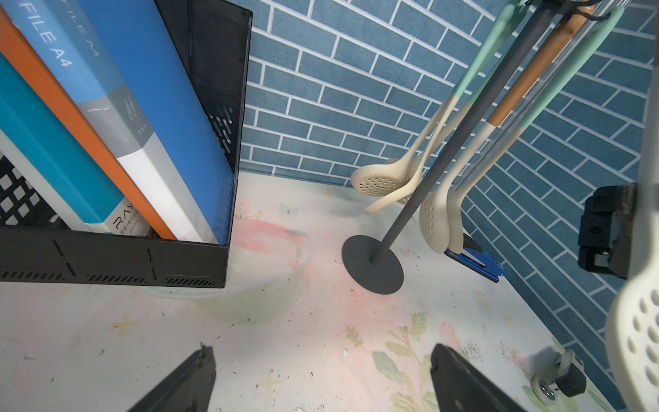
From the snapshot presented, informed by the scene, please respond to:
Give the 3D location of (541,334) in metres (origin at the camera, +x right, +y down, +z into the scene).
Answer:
(0.499, 0.240, 0.521)

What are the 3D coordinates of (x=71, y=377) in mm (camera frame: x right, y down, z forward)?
(-251, 146, 230)

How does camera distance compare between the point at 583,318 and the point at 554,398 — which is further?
the point at 583,318

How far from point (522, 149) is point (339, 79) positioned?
566 millimetres

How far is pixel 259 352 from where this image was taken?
0.302 m

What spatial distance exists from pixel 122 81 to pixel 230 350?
28.7 cm

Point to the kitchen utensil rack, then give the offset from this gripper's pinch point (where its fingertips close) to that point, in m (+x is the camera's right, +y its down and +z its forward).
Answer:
(437, 167), offset (0.169, -0.123, 0.243)

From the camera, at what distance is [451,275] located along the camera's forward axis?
0.547m

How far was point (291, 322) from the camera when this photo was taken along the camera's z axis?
13.48 inches

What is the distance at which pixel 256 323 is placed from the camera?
324 mm

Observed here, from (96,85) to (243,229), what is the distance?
0.278 metres

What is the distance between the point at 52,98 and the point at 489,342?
26.51 inches

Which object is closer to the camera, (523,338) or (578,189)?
(523,338)

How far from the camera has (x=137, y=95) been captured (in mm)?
219

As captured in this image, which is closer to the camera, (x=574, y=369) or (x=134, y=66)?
(x=134, y=66)

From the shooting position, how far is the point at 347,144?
23.56 inches

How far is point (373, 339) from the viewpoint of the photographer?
371 mm

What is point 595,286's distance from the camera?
20.21 inches
